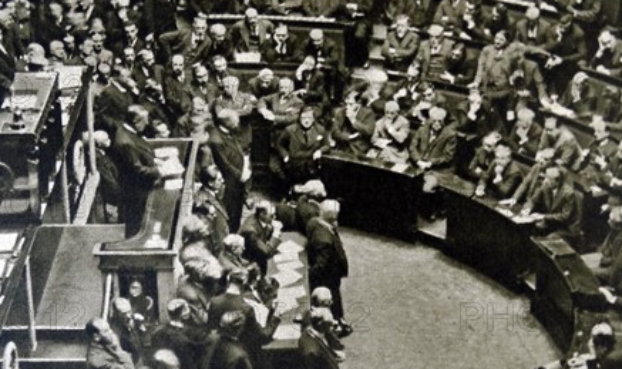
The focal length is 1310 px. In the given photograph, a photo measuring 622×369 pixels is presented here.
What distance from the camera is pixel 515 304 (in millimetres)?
16154

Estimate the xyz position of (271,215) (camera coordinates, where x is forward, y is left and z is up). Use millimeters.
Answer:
(14763, 449, -353)

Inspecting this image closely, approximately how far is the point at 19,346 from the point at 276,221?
386 cm

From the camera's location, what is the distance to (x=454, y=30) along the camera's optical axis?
2020 centimetres

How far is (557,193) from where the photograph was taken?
15931mm

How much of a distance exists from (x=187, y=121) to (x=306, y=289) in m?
3.50

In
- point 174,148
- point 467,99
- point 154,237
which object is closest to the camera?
point 154,237

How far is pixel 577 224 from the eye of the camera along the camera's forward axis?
627 inches

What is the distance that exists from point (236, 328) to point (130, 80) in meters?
5.88

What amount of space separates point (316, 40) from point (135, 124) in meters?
5.06

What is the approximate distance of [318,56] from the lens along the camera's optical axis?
19.3m

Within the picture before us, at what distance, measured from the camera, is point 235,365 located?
39.7ft

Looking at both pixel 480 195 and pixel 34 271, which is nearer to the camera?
pixel 34 271

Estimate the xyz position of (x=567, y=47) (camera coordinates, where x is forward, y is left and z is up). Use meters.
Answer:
(18.96, -3.70, 1.97)

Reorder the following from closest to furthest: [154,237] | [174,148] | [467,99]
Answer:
[154,237], [174,148], [467,99]

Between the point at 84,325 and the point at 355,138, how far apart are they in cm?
620

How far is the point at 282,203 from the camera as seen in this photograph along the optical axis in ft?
54.1

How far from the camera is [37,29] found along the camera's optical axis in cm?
1919

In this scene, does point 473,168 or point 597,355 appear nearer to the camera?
point 597,355

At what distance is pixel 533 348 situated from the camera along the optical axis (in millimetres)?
15247

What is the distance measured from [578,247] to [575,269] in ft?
3.58

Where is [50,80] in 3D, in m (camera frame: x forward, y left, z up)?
(14.02, 2.78, 1.11)

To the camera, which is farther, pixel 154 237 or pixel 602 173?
pixel 602 173
